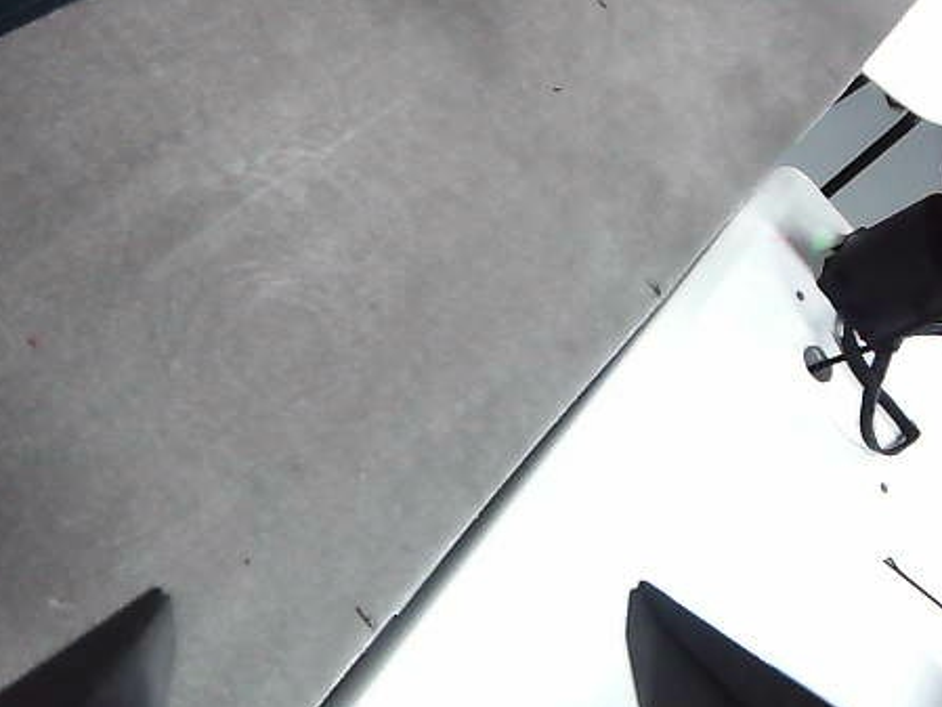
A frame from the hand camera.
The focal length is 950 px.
**Question:** For the white platform at (712, 475), what's the left/right correction for the gripper? Reply in plain English.
**Answer:** Roughly 13.7 cm to the right for the white platform at (712, 475).

**Question:** Would the white platform at (712, 475) remain out ahead of the end effector after it moves 16 cm forward? Reply YES or NO.
**Answer:** YES.

